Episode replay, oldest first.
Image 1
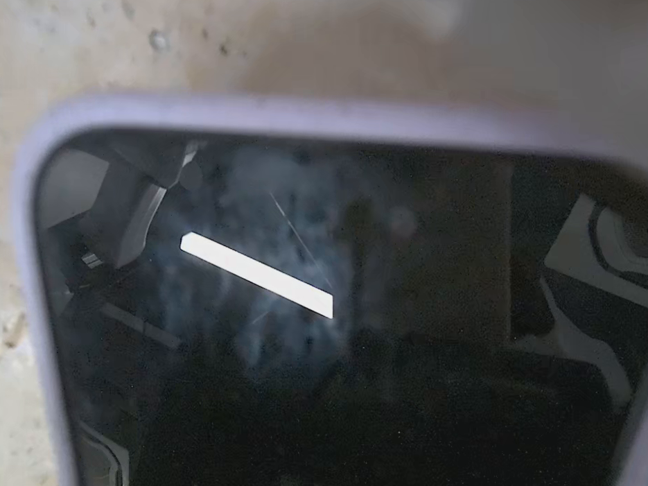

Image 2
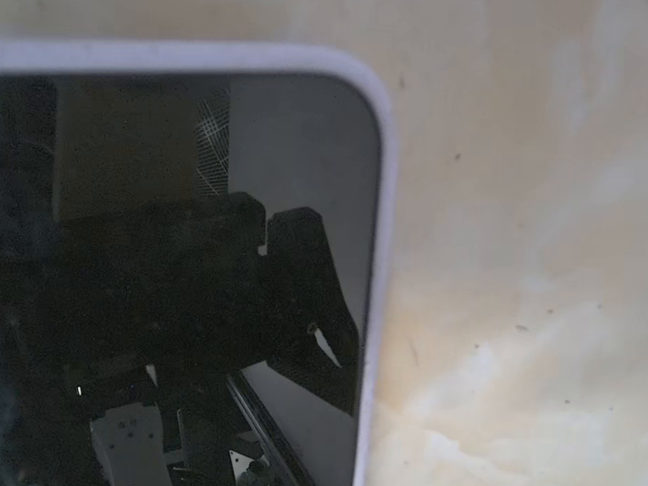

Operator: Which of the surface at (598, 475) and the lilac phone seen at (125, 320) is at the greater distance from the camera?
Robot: The surface at (598, 475).
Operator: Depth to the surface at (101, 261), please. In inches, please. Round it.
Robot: 3 inches.
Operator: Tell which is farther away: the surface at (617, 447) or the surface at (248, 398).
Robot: The surface at (617, 447).
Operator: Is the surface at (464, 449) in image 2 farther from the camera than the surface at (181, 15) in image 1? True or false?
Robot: True.
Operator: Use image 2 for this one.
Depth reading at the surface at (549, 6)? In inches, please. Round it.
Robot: 3 inches.
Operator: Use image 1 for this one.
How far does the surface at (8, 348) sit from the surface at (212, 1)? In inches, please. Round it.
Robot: 3 inches.
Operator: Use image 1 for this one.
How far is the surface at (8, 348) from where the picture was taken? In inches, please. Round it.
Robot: 4 inches.
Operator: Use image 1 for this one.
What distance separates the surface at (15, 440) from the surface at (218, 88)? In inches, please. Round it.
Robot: 3 inches.
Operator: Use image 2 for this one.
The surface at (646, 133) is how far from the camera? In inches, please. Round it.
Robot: 4 inches.
